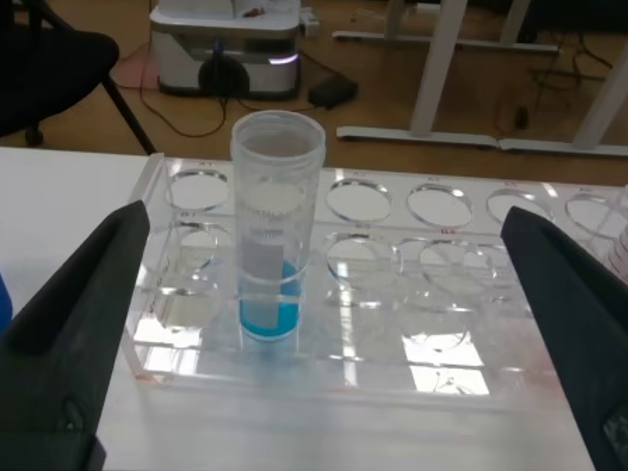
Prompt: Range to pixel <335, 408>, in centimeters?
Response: About 20.7 cm.

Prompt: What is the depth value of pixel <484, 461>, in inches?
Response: About 7.7 in.

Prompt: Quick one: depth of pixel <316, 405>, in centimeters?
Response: About 20.7 cm.

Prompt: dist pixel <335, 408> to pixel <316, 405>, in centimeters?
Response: About 0.9 cm.

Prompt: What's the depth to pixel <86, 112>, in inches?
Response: About 66.7 in.

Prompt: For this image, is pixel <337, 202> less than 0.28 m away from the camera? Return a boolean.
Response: True

